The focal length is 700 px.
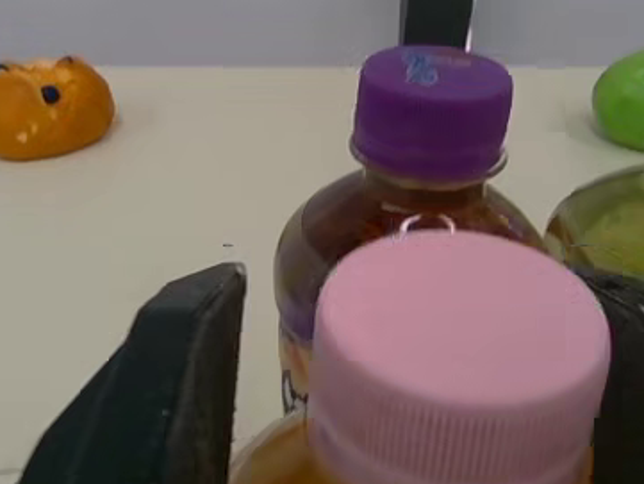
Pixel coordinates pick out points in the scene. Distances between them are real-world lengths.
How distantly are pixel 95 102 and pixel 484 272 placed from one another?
1.307ft

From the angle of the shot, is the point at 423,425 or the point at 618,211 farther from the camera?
the point at 618,211

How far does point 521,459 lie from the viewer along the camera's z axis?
6.2 centimetres

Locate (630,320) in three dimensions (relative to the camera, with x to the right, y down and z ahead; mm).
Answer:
(36, 9, 80)

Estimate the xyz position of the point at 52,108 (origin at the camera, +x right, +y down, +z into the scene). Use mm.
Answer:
(-157, -78, 410)

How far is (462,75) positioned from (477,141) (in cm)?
1.2

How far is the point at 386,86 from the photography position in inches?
4.69

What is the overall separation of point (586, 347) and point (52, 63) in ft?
1.408

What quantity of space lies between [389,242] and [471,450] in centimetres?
2.5

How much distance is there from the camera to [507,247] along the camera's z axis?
77 mm

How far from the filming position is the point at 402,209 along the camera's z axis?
13.2 cm

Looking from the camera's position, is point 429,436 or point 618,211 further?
point 618,211

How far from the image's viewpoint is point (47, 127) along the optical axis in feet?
1.346

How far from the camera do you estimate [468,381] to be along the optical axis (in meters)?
0.061

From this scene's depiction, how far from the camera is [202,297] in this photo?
0.083 m

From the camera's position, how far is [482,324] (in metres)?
0.068

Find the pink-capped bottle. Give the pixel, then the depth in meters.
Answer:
(459, 350), 0.064 meters

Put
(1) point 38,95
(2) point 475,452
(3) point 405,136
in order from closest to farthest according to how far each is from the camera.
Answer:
(2) point 475,452
(3) point 405,136
(1) point 38,95
